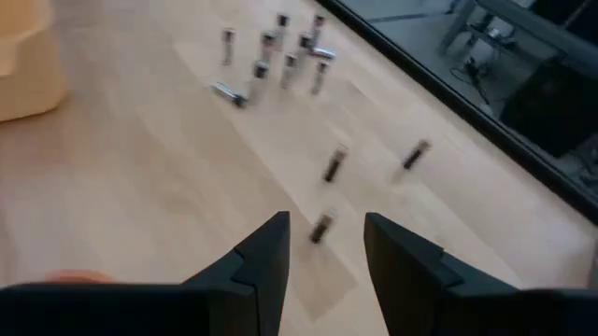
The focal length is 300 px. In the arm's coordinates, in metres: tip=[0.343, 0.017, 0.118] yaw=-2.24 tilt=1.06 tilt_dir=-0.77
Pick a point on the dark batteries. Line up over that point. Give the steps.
Dark batteries: pixel (334, 164)
Going straight down, the gripper lands at: (283, 314)
Offset right in the picture ≈ 0.039 m
Offset up in the picture ≈ 0.124 m
Picture right, in the arm's axes = (cos(yaw), sin(yaw)) = (cos(-2.24), sin(-2.24)) = (-0.620, -0.784)
Picture up, in the arm's axes = (-sin(yaw), cos(yaw)) = (0.784, -0.620)
Move = offset right × picture right + offset up × picture up = 0.039 × (-0.620, -0.784) + 0.124 × (0.784, -0.620) = (0.073, -0.107) m
Target = tip + move = (0.343, 0.017) + (0.073, -0.107) = (0.416, -0.090) m
Length of the move = √(0.073² + (-0.107)²) = 0.130 m
Lined up before the move (within 0.02 m)? 0.130 ≥ 0.02, so no
